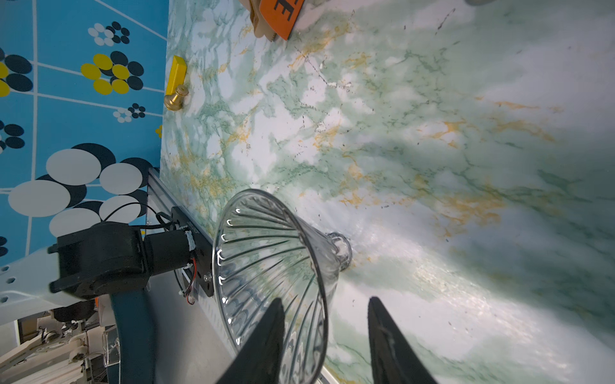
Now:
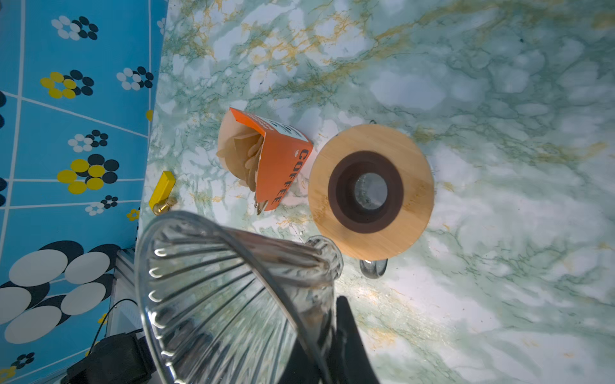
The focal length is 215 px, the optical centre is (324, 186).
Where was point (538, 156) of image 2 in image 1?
out of view
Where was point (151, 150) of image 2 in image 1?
[169, 44]
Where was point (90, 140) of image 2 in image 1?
[111, 34]
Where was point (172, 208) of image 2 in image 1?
[184, 101]
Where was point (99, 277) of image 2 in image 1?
[133, 192]
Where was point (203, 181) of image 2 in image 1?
[210, 52]
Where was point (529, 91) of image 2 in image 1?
out of view
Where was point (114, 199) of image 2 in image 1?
[142, 109]
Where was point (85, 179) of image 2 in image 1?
[109, 78]
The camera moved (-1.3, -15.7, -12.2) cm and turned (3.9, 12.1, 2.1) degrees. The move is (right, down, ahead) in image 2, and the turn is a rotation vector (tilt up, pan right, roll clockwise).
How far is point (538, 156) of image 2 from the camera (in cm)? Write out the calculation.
Same point in image 1: out of view, so can't triangulate
Estimated depth ≈ 20.2 cm
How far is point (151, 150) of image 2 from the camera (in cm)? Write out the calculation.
Same point in image 1: (169, 44)
Lens distortion: small, but non-square pixels can throw off triangulation
Estimated depth ≈ 50.7 cm
